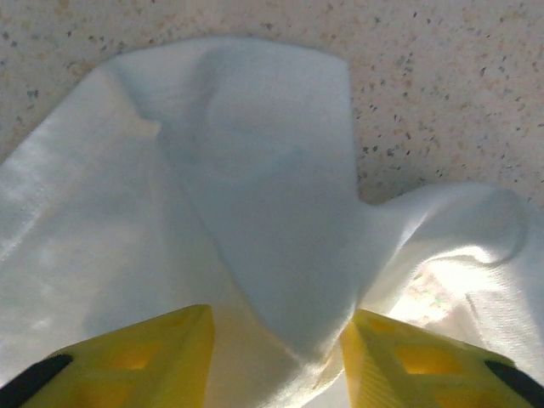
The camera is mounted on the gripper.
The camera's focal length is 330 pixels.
Depth estimate for the point at (79, 128), please. Tell me briefly.
Answer:
The distance from the camera to the point at (79, 128) is 4.7 in.
the point at (201, 19) further than 2 in from cam
Answer:
Yes
The point at (477, 314) — depth? Tell me briefly.
Answer:
Looking through the camera, the point at (477, 314) is about 5.9 in away.
Depth of the point at (389, 146) from the viewer? Tell me briefly.
Answer:
The camera is separated from the point at (389, 146) by 5.8 in.
Give the depth of the point at (412, 139) relative to the camera. Tell me briefly.
Answer:
The camera sees the point at (412, 139) at a depth of 5.9 in.
